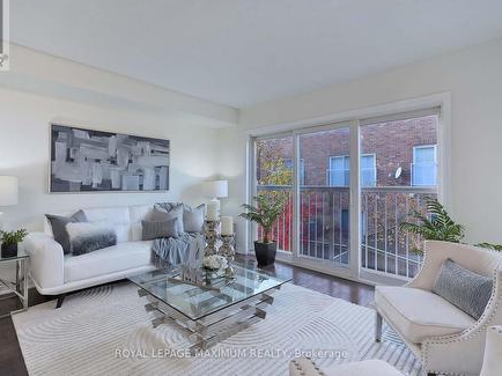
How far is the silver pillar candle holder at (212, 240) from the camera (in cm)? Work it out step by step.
Opposite edges: (212, 220), (212, 255)
Actual size ≈ 33.4 cm
Apparent size = 255 - 220 = 35 px
Focal length ≈ 270 px
Distance = focal length × actual size / apparent size = 270 × 33.4 / 35 = 257.7 cm
